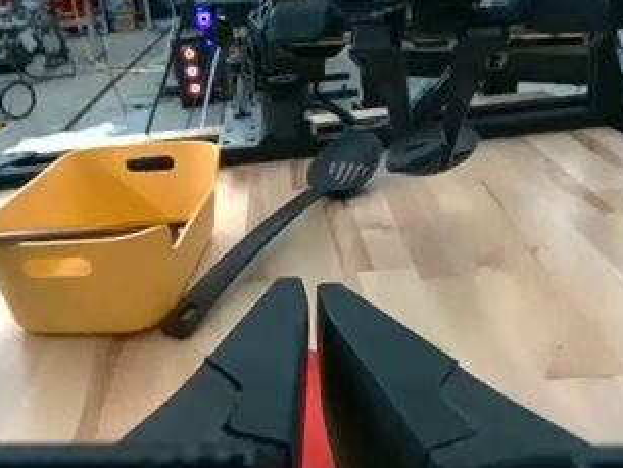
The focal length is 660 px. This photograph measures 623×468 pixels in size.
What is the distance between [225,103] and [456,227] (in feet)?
1.283

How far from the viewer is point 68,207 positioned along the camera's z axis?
1.674 ft

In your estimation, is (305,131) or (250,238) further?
(305,131)

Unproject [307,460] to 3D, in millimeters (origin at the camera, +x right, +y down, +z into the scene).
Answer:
(-3, 105, 316)

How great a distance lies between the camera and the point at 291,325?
0.290ft

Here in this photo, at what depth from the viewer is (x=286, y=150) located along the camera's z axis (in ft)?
2.170

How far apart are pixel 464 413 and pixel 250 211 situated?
0.499m

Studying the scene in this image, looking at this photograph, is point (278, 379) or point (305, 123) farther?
point (305, 123)

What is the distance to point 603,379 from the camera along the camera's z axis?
0.352 metres

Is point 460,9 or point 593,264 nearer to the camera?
point 460,9

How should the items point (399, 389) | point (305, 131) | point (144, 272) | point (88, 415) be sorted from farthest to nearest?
1. point (305, 131)
2. point (144, 272)
3. point (88, 415)
4. point (399, 389)

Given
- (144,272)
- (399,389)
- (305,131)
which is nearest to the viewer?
(399,389)

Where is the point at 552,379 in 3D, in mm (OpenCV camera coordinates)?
(121, 73, 353)

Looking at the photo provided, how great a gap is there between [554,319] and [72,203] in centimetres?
35.7

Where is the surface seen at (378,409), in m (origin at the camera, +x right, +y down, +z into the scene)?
(0.007, 0.019, 0.075)

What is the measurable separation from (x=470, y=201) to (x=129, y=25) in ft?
13.307

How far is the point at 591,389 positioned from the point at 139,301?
259 mm

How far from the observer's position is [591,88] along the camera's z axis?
70.0 centimetres

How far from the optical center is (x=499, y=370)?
1.186 feet

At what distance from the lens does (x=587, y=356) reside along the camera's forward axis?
1.203 feet

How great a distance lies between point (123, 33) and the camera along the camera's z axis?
4135mm

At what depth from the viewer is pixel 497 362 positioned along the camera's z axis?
36.6 cm

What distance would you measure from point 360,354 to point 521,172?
507mm
